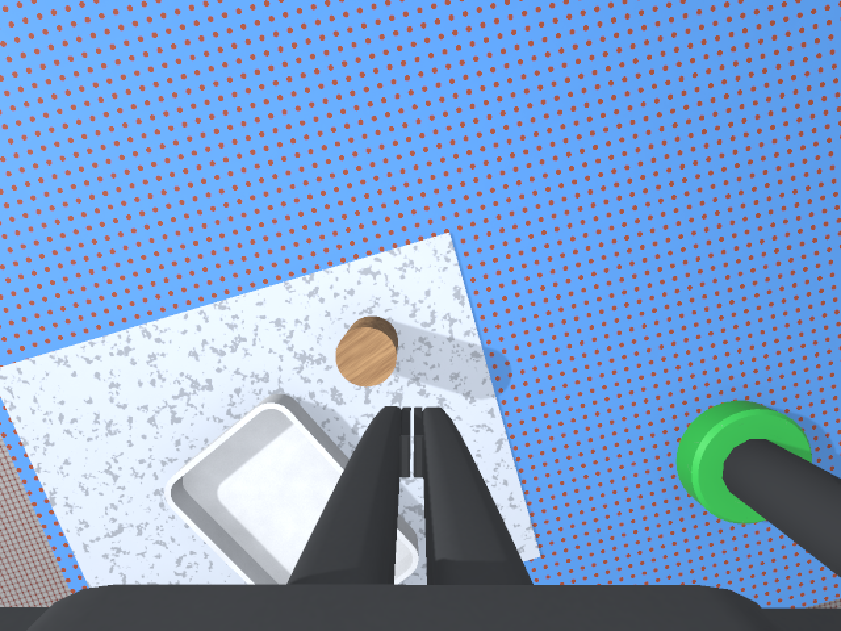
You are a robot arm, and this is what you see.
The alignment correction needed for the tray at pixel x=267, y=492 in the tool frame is 110 mm left and 130 mm down.
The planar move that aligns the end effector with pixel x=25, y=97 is 254 mm left and 148 mm up.
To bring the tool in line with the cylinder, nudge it left.
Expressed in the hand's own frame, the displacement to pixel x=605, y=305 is 140 mm right, 9 mm up and 195 mm forward.
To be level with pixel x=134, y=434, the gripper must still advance 188 mm.
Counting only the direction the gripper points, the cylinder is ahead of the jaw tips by 144 mm.
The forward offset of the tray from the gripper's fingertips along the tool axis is 186 mm.
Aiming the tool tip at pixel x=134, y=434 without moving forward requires 205 mm left and 85 mm down.
